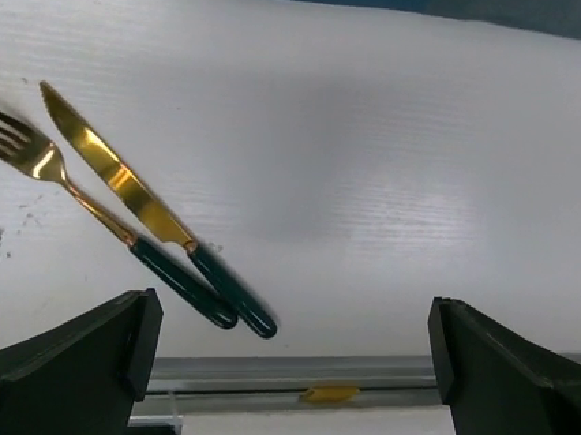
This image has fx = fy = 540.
Suppose the lens faces south horizontally: is the fork seen at 2,135 more to the east or west of the image centre? East
Would you disagree or agree with calling it a mistake to say the dark green handle seen at 165,267 is right of the gripper from the camera's view? Agree
Dragging the mouse pointer from the fork seen at 2,135 to the dark green handle seen at 165,267 in this image, which way would it move, right or left? Right
Before grasping, the arm should get the gold knife seen at 77,131 into the image centre. Should the camera yaw left or right? Left
Relative to the gripper, which way, right or left in the camera view, is the gold knife seen at 77,131's sideways misalignment? Left
After rotating the image 180 degrees, would the gold knife seen at 77,131 be shown higher than the dark green handle seen at 165,267? No
